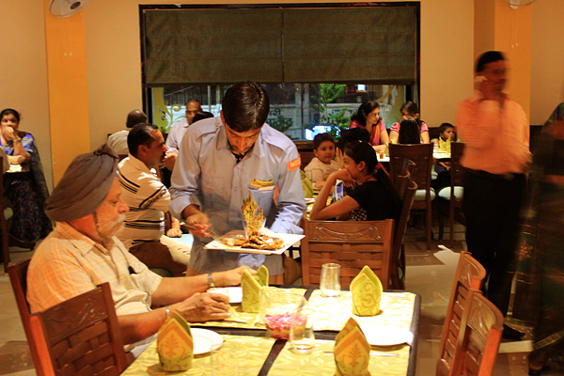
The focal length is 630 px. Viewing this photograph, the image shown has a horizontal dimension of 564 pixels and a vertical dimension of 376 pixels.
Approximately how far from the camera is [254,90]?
8.94ft

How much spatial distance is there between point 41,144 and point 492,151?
6659 millimetres

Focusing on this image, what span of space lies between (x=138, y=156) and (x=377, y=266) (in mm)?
1833

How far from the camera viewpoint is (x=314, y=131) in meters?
9.36

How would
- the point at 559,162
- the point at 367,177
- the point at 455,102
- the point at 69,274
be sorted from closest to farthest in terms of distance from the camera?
the point at 69,274, the point at 559,162, the point at 367,177, the point at 455,102

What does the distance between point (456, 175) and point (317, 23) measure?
3493 millimetres

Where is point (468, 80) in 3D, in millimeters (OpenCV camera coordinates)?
(2754, -1588, 9242)

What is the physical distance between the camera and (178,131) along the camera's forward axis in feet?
25.4

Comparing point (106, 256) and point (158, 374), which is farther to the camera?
point (106, 256)

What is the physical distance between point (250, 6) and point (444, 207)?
13.3ft

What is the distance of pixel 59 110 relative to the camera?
805 cm

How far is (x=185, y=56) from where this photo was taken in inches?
352

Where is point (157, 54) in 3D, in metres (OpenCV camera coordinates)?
(-1.77, -1.90, 8.91)

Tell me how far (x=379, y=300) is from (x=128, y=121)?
6.07 m

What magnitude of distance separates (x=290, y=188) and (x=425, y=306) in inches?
94.1

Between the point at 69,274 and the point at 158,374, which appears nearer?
the point at 158,374

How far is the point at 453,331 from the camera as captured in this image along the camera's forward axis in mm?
2199

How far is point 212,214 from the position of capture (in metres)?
2.97

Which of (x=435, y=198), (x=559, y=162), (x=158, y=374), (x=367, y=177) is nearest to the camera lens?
(x=158, y=374)

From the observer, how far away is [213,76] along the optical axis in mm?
9039

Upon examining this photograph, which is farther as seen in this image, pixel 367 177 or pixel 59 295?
pixel 367 177

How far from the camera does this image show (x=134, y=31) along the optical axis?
8.82 m

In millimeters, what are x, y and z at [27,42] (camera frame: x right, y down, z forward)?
(-3429, -1958, 8445)
